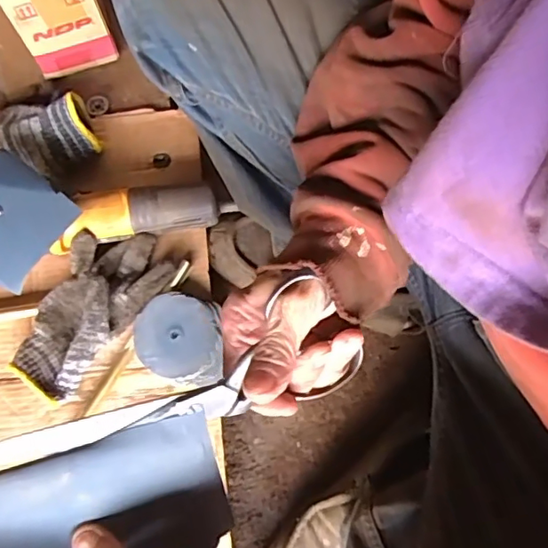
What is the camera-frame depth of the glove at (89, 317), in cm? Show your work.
Opposite edges: (151, 234), (19, 378)
True span across the view ≈ 23.1 cm
Span in the image = √((151 − 19)² + (378 − 234)²) = 195 px
Focal length ≈ 550 px
Distance from the camera = focal length × true span / span in the image = 550 × 23.1 / 195 = 65.2 cm
